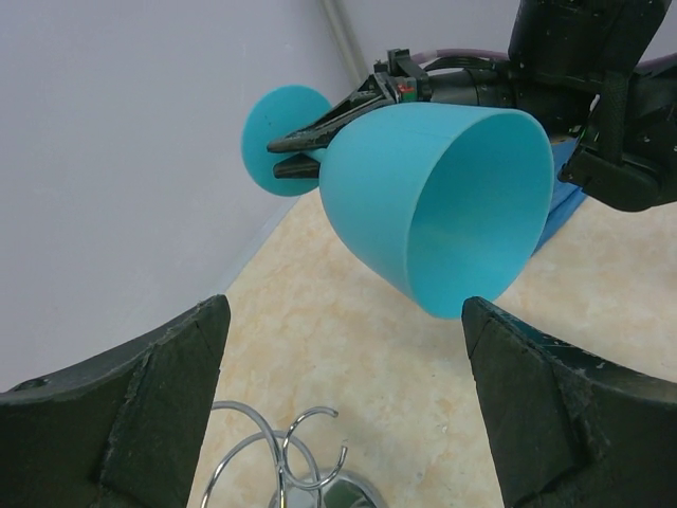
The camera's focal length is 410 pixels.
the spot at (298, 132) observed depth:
26.1 cm
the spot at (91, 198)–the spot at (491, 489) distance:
59.2 cm
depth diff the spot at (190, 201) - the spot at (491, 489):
24.4 cm
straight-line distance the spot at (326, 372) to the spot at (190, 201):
34.2 cm
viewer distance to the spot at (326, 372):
56.0 cm
